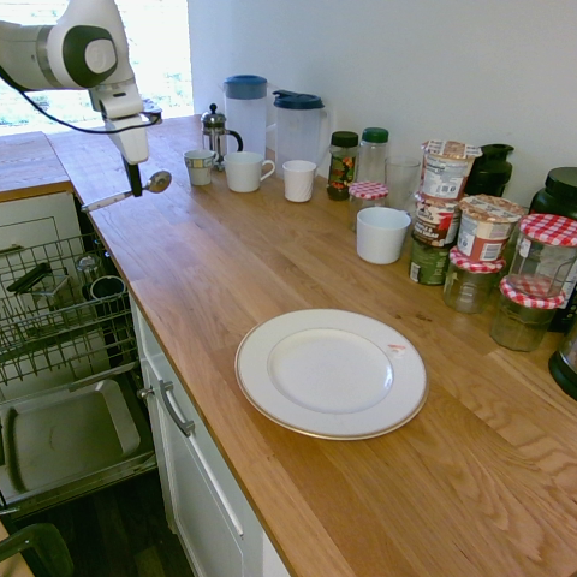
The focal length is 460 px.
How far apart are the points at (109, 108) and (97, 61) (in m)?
0.075
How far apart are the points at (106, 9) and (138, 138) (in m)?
0.195
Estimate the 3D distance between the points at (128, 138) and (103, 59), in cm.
12.2
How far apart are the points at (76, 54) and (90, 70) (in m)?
0.028
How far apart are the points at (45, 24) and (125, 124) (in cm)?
17.4
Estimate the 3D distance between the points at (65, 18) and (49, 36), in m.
0.042
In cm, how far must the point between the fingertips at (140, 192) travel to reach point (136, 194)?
1.2
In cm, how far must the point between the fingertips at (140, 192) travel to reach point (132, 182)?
3.5
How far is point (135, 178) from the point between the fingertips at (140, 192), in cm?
4.0
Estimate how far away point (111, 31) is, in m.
0.731
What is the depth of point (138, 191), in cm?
92.3
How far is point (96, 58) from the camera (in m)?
0.693
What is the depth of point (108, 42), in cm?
70.8
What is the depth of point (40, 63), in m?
0.681
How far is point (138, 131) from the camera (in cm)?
77.9
